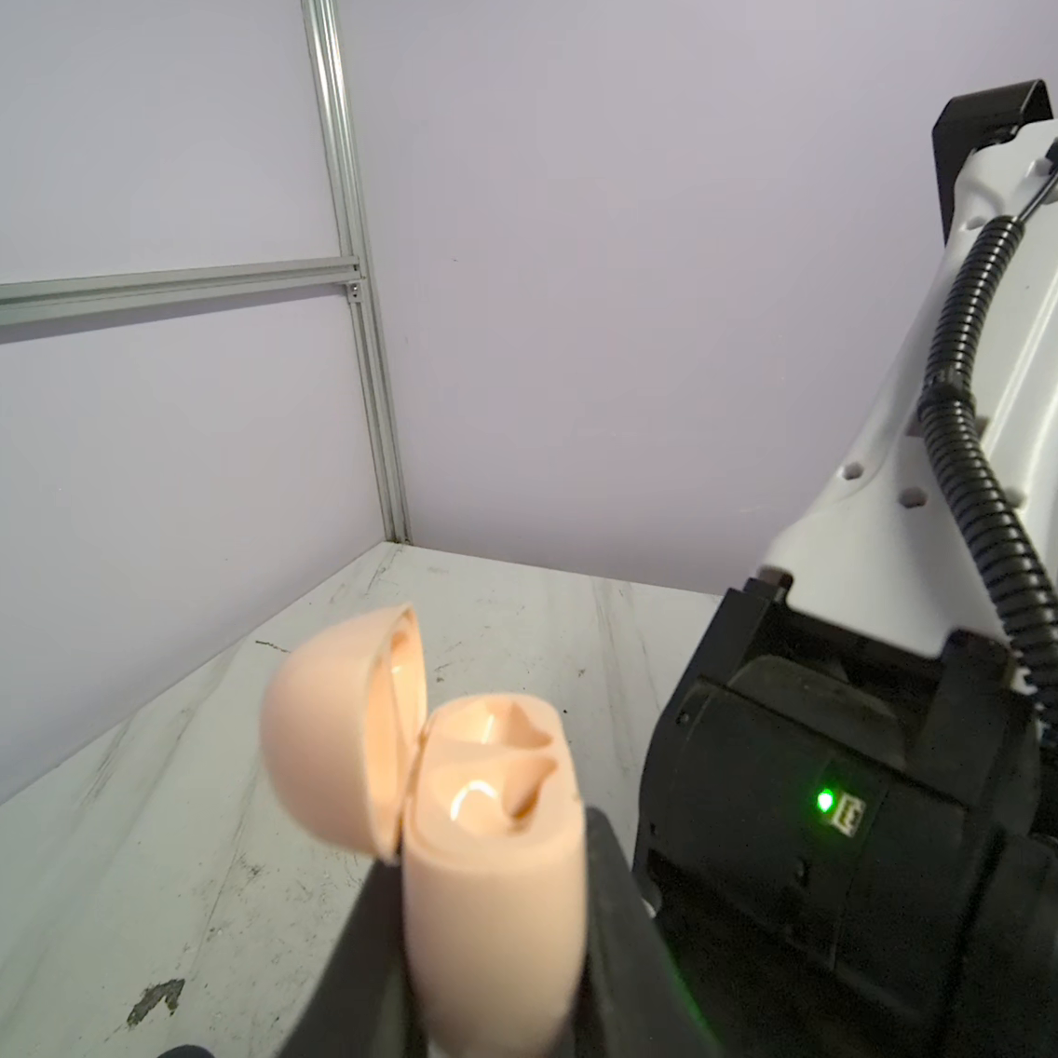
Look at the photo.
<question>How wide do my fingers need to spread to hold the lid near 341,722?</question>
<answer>1.9 centimetres</answer>
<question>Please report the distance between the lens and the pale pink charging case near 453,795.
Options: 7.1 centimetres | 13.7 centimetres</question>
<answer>7.1 centimetres</answer>
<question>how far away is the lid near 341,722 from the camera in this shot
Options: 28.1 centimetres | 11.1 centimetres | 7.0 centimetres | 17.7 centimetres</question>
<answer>7.0 centimetres</answer>
